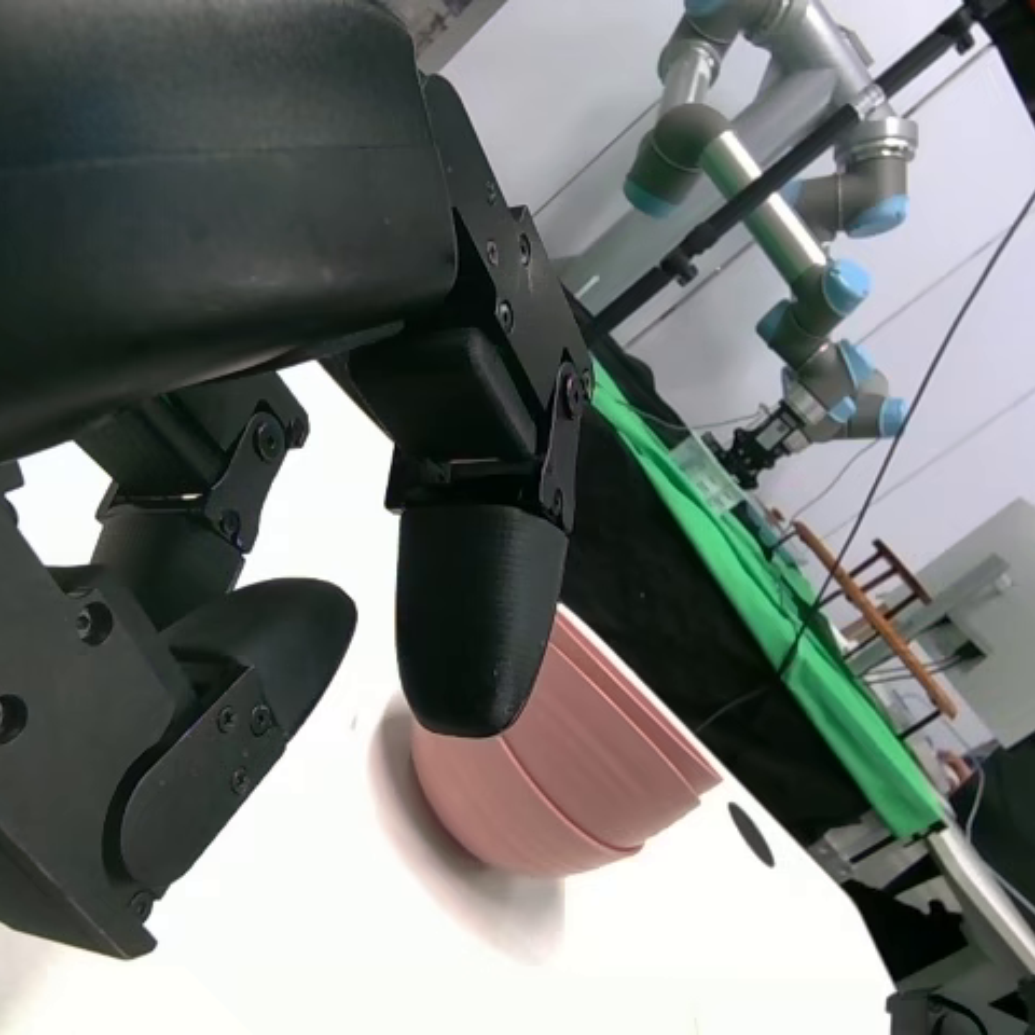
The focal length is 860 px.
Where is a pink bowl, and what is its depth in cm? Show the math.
Pixel: (484, 796)
Edges: (413, 737), (579, 872)
Size in pixels = √((579 - 413)² + (872 - 737)²) = 214 px
Actual size ≈ 8.1 cm
Distance = focal length · actual size / size in pixels = 860 · 8.1 / 214 = 32.6 cm
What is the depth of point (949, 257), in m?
2.040
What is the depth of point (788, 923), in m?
0.627
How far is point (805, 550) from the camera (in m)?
1.713
